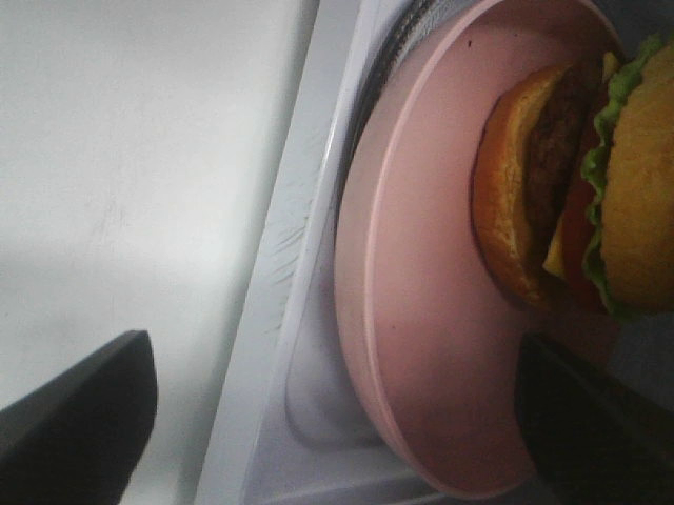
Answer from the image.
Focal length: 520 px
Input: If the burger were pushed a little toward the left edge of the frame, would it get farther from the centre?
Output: no
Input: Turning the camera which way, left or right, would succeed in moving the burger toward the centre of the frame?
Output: right
